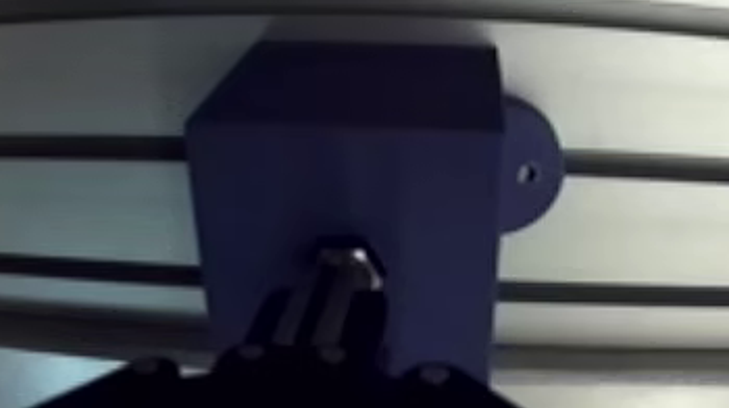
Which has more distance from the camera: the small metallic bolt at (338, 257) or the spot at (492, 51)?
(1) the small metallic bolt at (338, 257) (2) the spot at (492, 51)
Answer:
(2)
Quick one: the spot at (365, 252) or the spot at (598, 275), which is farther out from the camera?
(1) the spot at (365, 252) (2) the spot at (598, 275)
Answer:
(2)
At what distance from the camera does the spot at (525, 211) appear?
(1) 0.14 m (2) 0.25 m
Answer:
(2)
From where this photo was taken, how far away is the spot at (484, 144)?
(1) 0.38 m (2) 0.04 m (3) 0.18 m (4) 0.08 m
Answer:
(3)
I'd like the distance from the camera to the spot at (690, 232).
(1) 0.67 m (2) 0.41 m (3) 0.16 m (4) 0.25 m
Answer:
(4)
